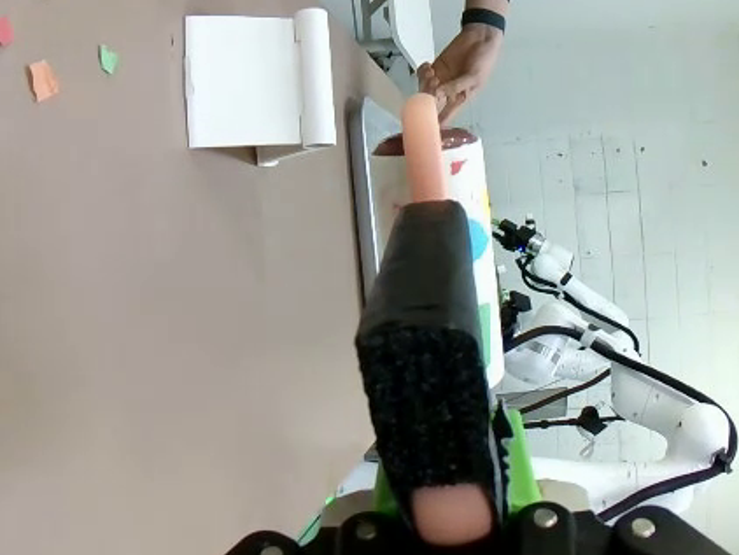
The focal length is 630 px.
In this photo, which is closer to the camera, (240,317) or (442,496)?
(442,496)

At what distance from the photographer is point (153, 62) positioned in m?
0.40

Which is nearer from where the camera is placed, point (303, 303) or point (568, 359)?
point (303, 303)

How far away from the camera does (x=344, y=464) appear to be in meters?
0.75

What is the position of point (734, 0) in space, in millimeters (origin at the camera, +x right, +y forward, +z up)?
(2213, 3192, 1734)

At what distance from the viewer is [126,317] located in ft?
1.19

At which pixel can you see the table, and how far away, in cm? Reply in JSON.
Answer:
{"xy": [56, 330], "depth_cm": 30.1}

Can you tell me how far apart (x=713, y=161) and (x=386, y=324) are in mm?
4529

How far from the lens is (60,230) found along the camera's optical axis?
0.31 metres

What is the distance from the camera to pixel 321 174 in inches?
28.79

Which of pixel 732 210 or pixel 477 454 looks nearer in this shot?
pixel 477 454

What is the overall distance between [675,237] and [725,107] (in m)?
1.00

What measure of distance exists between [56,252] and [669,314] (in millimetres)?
4340

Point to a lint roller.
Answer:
[438, 189]

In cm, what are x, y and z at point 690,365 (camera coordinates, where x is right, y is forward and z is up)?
(222.0, 396.7, -60.4)

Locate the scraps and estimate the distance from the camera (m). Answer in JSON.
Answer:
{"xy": [42, 81], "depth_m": 0.295}

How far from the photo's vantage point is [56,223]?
307 mm

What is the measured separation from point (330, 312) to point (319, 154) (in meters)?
0.19

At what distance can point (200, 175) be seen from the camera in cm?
46.1

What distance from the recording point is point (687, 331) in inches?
156.35
